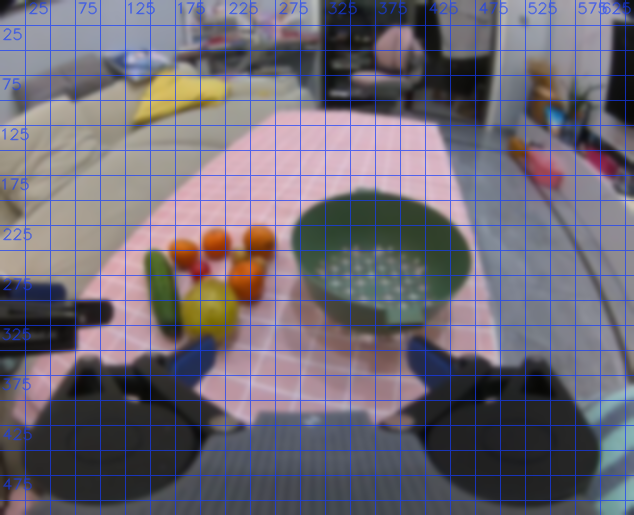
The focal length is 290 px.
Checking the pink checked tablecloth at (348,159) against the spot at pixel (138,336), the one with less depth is the spot at pixel (138,336).
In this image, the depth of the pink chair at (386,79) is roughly 1829 millimetres.
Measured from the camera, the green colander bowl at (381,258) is 408 millimetres away.
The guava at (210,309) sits 280 millimetres from the camera.
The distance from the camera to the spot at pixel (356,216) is 391 millimetres.
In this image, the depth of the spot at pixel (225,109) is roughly 1093 millimetres.
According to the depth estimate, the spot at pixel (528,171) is 1625 millimetres from the camera.
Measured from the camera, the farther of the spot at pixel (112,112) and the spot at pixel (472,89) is the spot at pixel (472,89).
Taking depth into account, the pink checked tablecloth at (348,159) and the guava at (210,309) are 520 millimetres apart.
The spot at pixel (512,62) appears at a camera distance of 1798 millimetres.
